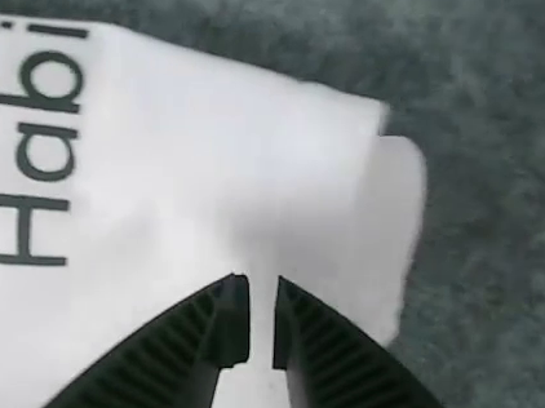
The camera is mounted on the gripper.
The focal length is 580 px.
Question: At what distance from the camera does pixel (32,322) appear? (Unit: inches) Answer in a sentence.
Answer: Pixel (32,322) lies at roughly 6.3 inches from the camera.

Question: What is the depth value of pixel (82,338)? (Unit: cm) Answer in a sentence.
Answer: Pixel (82,338) lies at roughly 15.5 centimetres from the camera.

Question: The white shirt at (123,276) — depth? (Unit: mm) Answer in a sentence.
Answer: Relative to the camera, the white shirt at (123,276) sits at a depth of 153 millimetres.

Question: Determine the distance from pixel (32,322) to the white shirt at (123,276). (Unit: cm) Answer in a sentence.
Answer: Measured in 3D, the distance from pixel (32,322) to the white shirt at (123,276) is 3.0 centimetres.

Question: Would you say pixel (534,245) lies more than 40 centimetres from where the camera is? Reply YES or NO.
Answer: NO

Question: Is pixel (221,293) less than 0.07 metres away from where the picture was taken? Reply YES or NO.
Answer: NO

